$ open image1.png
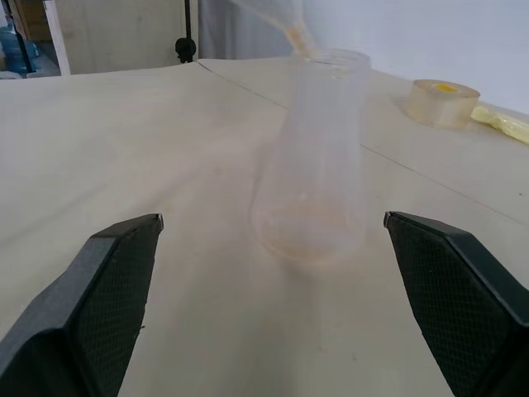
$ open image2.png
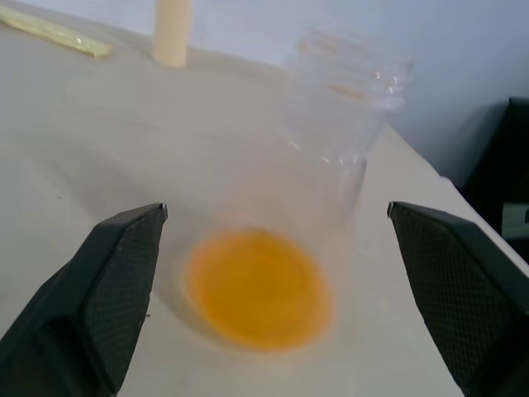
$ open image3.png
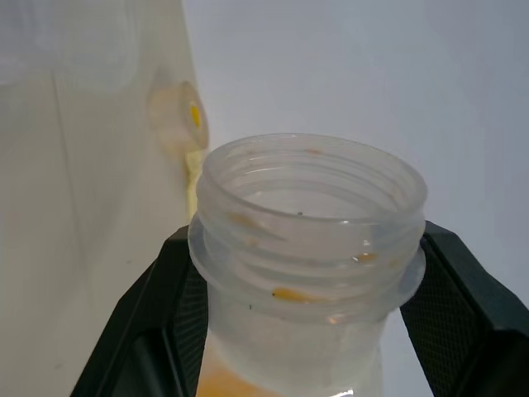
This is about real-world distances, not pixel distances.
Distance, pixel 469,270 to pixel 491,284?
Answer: 4 millimetres
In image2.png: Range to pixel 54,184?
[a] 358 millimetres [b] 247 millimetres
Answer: b
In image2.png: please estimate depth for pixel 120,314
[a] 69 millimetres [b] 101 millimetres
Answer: a
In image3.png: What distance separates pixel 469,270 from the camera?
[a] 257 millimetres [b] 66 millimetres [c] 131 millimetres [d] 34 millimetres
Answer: b
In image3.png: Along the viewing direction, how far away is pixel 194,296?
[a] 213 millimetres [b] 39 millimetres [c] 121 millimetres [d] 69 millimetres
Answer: d
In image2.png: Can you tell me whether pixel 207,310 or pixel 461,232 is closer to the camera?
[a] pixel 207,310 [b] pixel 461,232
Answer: b
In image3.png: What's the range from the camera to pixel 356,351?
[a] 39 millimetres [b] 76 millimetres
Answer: b
